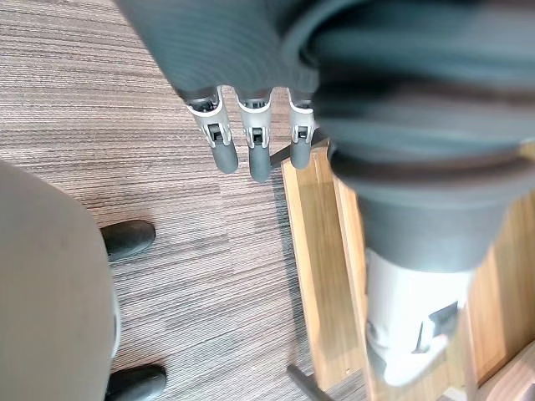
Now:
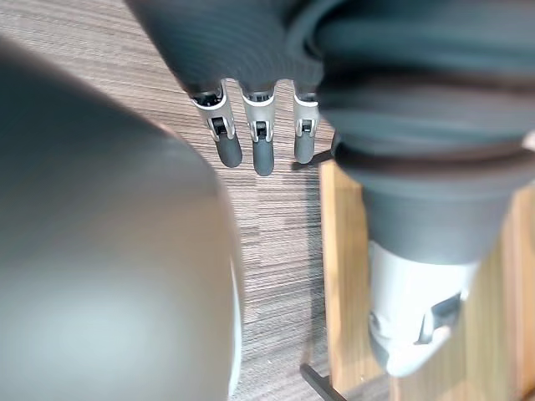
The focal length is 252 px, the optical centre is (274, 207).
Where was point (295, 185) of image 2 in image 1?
[262, 186]
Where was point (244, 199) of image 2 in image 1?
[209, 207]
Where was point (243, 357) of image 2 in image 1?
[224, 368]
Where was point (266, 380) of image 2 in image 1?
[252, 386]
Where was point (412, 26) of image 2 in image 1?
on the gripper
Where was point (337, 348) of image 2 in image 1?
[318, 347]
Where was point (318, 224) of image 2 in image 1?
[289, 223]
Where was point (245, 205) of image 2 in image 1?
[210, 213]
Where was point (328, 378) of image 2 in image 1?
[313, 376]
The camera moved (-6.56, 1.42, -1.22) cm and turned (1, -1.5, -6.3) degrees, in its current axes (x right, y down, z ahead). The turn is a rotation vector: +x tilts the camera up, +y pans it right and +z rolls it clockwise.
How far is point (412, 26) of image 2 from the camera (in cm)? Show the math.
In image 1: it moves with the camera, so can't triangulate
Depth by eye: about 4.5 cm
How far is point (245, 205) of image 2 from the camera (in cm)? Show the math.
In image 1: (210, 213)
Lens distortion: small
Corrected for the turn = (210, 213) rotated by (-1, 1.5, 6.3) degrees = (216, 211)
Parallax in x = 216 - 245 = -29 px
Pixels from centre = 216 - 274 = -58 px
Depth = (focal length * move right - pixels from centre * move ahead) / parallax = (252 * (-6.56) - (-58) * (-1.22)) / (-29) = (-1653.12 - 70.76) / (-29) = -1723.88 / (-29) = 59.4 cm
